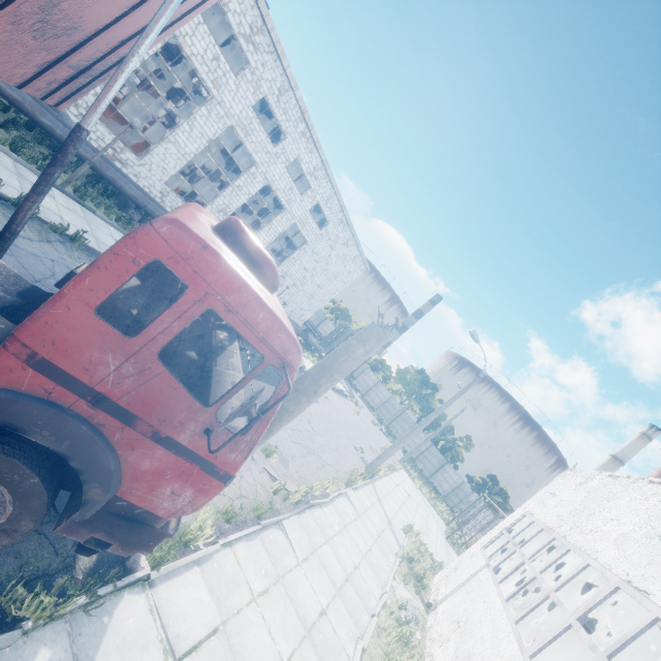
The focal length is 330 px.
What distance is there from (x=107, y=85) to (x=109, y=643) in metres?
5.73

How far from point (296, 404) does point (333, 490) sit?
8.74 metres

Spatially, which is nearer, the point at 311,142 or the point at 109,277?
the point at 109,277

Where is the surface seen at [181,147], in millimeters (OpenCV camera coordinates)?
(-8192, -10062, 18141)

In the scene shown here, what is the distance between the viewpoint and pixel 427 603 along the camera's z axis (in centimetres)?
1223

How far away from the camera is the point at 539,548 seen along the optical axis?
398 inches

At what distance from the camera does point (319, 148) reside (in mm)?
23000

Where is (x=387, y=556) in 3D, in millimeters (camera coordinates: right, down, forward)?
(2163, 8514, 12469)

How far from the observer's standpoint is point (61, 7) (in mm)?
2736

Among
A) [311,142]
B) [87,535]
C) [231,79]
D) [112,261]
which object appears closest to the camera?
[112,261]

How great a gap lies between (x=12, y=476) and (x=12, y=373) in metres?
1.07

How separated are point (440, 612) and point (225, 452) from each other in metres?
12.3

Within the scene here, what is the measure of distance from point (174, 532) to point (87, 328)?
94.8 inches

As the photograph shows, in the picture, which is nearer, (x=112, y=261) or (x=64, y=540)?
(x=112, y=261)

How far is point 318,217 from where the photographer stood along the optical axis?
102 feet

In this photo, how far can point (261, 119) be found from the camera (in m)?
30.9

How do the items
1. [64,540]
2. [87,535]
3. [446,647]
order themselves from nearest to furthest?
[87,535] → [64,540] → [446,647]

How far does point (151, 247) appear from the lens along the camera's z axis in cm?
245

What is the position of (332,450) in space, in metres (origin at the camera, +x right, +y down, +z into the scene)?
(0.08, 5.89, 16.19)

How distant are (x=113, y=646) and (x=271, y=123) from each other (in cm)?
3428

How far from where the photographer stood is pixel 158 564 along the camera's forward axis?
4.50 m

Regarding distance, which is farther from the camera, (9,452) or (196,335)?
(196,335)

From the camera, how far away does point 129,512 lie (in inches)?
128
